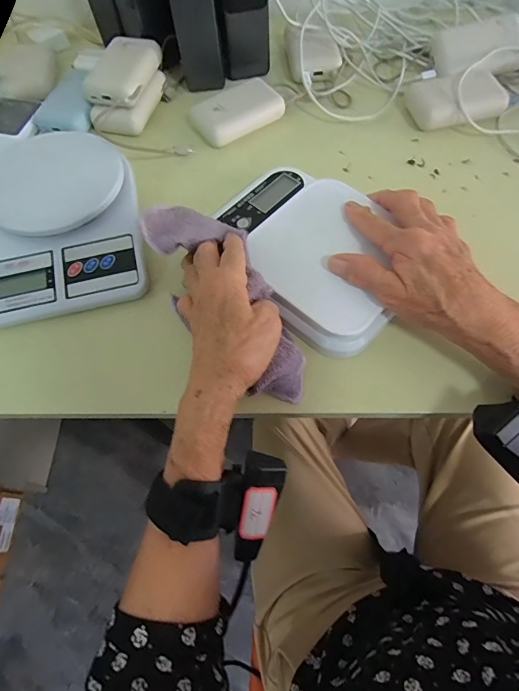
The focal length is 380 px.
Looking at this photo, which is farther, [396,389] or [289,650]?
[289,650]

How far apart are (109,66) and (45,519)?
1014 millimetres

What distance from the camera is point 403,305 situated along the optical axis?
0.959 ft

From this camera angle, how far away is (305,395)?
12.36 inches

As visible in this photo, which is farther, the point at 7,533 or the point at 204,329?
the point at 7,533

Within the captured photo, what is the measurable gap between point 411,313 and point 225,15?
1.384ft

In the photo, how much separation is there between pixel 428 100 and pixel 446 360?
310 millimetres

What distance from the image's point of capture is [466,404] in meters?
0.305

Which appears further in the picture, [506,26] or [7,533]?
[7,533]

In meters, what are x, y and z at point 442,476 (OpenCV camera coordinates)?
(0.261, 0.188, 0.549)

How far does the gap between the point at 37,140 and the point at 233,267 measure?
12.23 inches

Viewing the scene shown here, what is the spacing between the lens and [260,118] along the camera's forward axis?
0.444 m

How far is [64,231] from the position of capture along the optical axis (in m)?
0.375

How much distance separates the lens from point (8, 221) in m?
0.377

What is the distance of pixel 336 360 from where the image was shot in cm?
32.8

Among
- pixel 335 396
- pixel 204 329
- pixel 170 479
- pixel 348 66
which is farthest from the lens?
pixel 348 66

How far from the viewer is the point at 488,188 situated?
406 mm

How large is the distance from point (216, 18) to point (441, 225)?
0.361 metres

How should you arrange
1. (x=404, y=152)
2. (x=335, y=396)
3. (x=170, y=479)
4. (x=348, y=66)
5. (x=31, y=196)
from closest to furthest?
(x=170, y=479), (x=335, y=396), (x=31, y=196), (x=404, y=152), (x=348, y=66)

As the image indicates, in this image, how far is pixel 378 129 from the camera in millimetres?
443

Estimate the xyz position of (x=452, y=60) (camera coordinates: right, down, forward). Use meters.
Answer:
(0.226, -0.333, 0.450)

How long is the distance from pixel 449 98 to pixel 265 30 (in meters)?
0.234

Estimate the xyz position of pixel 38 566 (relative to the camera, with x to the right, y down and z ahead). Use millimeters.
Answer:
(-544, 544, 945)
